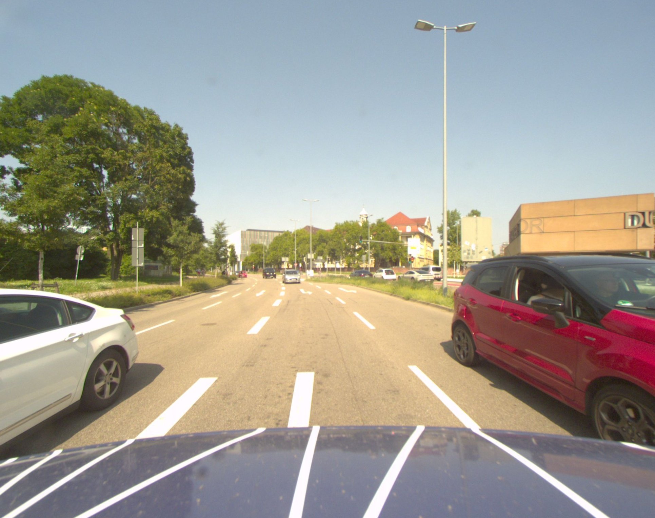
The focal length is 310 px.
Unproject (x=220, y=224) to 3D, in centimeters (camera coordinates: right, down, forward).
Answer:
(-1153, -360, 3275)

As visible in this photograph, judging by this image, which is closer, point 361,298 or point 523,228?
point 361,298

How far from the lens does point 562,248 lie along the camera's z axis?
29.1m

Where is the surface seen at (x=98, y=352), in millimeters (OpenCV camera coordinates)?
(-2590, 1054, 3329)

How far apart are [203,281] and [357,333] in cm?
2151

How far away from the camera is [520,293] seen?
3691mm

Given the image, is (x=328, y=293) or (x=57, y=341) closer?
(x=57, y=341)

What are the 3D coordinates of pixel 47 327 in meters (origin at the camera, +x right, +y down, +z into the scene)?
(-2.70, 0.66, 2.84)

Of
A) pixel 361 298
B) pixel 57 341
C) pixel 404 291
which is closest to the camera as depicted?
pixel 57 341

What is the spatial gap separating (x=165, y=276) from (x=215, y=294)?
24563 mm

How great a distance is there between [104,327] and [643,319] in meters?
6.21

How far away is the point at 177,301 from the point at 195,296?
2.96 meters

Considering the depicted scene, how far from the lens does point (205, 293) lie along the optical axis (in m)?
23.2

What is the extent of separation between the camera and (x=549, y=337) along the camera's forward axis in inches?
117

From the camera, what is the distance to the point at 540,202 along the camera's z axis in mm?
29913

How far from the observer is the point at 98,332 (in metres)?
3.50

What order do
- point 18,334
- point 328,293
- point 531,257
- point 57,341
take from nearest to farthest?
point 57,341
point 18,334
point 328,293
point 531,257

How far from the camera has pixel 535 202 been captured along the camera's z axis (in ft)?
98.7

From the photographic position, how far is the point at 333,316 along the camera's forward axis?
35.0 feet

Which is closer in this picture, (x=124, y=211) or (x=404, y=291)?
(x=404, y=291)

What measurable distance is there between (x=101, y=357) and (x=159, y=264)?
46.0 metres

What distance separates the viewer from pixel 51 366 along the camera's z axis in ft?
8.95

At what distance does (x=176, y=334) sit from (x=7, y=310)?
18.7ft
